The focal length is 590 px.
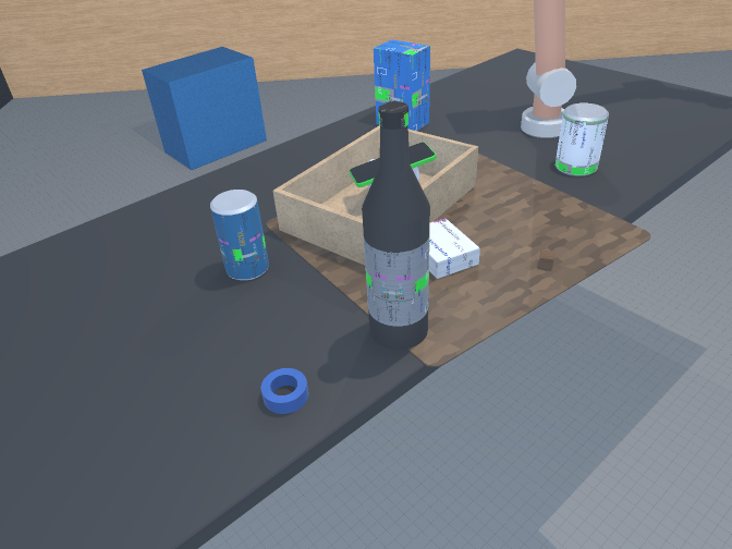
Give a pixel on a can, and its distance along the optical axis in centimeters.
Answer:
(240, 234), 82.3 centimeters

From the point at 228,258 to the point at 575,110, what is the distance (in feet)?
2.119

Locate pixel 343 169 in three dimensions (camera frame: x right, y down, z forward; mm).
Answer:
(-40, -187, 1048)

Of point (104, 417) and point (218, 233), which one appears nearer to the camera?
point (104, 417)

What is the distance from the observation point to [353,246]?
88.1 cm

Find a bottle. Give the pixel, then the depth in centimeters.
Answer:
[397,240], 64.1 centimeters

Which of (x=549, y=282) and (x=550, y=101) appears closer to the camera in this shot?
(x=549, y=282)

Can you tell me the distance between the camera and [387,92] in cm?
123.6

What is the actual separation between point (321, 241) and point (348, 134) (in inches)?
16.83

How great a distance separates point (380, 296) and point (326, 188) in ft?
1.253

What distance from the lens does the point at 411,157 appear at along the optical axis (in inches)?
38.70

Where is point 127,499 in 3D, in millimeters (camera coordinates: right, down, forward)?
(-243, 229, 595)

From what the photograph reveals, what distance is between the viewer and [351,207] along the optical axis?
101.6 centimetres

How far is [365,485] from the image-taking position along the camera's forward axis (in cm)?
151.1

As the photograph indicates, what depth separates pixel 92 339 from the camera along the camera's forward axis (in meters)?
0.790

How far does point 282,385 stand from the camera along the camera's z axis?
27.77 inches

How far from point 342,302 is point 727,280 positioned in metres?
1.798

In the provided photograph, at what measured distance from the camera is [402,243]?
64.4 cm

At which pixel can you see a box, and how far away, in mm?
[403, 78], 1193 mm

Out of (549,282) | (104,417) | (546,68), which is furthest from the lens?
(546,68)
